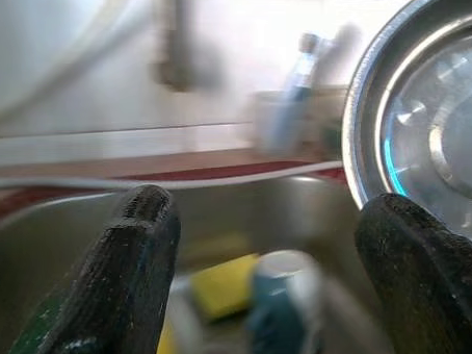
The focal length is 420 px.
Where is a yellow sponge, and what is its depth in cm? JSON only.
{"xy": [220, 286], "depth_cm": 51.9}
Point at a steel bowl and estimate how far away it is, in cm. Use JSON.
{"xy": [456, 120], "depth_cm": 18.4}
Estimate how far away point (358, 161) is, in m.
0.18
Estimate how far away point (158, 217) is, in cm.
8.4
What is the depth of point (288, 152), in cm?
56.1
